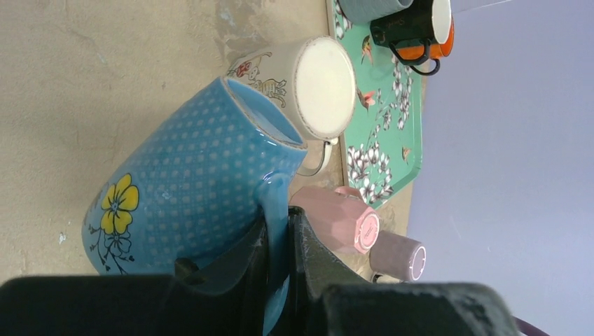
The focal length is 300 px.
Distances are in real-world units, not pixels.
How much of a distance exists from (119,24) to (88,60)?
0.137 feet

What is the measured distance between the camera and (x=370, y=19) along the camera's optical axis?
469 millimetres

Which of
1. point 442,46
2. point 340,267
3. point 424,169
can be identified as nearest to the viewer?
point 340,267

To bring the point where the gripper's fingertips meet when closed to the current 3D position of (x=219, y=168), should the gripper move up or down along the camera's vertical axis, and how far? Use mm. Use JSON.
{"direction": "up", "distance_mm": 26}

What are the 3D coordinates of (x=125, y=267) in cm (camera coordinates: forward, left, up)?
(13.7, 8.1, -4.5)

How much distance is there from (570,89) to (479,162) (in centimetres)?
21.2

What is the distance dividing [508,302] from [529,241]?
0.141 meters

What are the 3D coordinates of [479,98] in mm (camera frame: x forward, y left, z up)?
(699, -417, 170)

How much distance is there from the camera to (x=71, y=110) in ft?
0.777

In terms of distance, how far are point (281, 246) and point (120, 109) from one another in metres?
0.221

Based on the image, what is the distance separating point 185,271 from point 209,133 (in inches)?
2.40

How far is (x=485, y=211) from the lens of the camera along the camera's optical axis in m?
0.679

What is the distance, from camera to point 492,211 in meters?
0.669

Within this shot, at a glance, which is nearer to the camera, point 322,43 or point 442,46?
point 322,43

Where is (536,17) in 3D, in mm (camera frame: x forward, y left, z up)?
(633, -501, 327)

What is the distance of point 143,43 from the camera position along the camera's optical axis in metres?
0.270

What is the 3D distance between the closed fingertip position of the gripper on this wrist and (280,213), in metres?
0.021

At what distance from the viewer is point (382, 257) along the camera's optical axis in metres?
0.609

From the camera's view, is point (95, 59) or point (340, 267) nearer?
point (340, 267)

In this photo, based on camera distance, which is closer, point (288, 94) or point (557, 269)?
point (288, 94)

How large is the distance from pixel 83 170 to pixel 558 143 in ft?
2.562

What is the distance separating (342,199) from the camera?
39.8 cm

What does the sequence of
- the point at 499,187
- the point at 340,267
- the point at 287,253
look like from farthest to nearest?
the point at 499,187
the point at 287,253
the point at 340,267

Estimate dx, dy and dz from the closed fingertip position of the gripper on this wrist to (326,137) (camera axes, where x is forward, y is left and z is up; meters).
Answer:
(0.155, -0.032, 0.058)

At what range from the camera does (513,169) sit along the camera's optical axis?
64.7cm

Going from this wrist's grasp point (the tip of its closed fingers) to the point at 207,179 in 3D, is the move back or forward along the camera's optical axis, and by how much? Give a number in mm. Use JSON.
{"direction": "back", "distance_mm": 20}

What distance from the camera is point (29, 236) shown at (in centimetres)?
22.7
